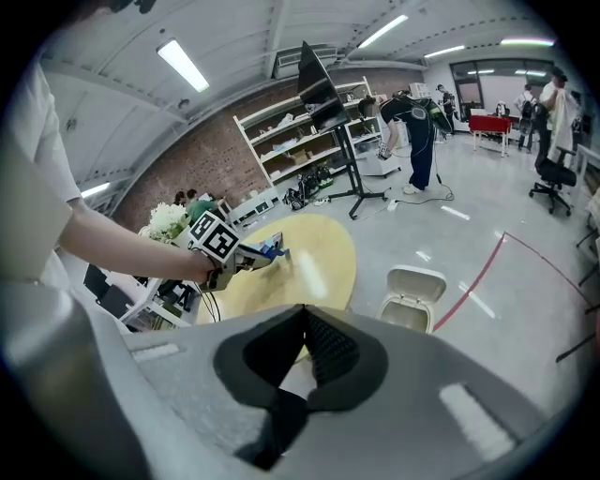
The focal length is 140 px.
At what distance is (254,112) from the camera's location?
7.960 feet

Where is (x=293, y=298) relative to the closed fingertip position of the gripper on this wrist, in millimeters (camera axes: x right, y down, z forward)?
(-18, 97, 214)

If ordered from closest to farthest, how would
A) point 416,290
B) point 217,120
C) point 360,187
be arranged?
point 416,290 < point 360,187 < point 217,120

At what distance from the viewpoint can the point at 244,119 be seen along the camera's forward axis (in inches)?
79.08

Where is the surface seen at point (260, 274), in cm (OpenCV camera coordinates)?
(-14.4, 12.6, 44.3)

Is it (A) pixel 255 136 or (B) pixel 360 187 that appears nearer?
(B) pixel 360 187

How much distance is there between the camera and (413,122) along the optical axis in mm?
993

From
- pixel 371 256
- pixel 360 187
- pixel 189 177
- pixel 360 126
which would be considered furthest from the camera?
pixel 360 126

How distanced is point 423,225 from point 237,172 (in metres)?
3.50

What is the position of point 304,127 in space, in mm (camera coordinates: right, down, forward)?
(-2, -2396, 2723)

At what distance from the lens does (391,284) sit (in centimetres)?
43.9

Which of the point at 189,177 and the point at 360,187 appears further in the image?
the point at 189,177

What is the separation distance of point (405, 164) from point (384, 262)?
7.763 feet

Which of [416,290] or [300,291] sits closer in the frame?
[300,291]

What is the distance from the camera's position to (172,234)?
1.140 feet

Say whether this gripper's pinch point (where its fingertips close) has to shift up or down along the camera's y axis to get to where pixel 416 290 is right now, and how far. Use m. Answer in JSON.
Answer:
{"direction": "down", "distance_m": 0.131}

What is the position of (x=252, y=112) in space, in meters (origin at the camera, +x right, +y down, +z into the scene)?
(-1.122, -2.690, 2.414)

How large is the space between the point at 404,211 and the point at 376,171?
117.2 cm

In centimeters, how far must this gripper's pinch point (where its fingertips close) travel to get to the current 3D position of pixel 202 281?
28.0

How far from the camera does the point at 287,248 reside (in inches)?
18.67

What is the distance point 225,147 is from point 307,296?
140.49 inches

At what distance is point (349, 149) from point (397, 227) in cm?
99.6

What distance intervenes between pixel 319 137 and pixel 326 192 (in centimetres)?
157.8

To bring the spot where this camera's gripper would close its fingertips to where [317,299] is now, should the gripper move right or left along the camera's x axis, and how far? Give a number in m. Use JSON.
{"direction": "right", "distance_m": 0.036}

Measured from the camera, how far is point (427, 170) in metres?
1.27

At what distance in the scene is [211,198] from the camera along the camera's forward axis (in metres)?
2.80

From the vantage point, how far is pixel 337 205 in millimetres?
2045
